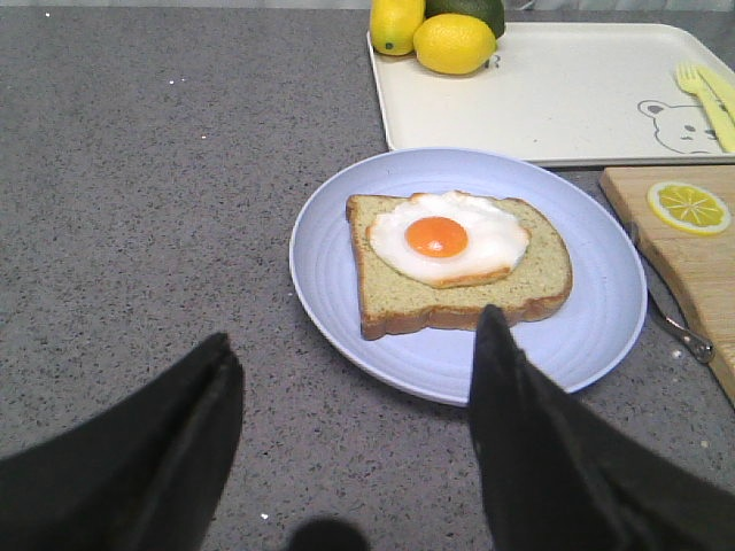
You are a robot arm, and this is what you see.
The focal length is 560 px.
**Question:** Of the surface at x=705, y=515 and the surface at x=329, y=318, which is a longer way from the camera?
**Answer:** The surface at x=329, y=318

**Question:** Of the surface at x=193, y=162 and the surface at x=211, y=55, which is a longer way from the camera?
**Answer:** The surface at x=211, y=55

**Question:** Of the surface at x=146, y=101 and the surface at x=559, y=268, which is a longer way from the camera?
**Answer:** The surface at x=146, y=101

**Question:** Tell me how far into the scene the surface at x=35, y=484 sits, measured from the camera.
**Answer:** 6.5 centimetres

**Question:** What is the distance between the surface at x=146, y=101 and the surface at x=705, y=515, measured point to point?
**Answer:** 56.0 centimetres

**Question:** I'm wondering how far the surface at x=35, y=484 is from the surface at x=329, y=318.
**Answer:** 27.7 centimetres

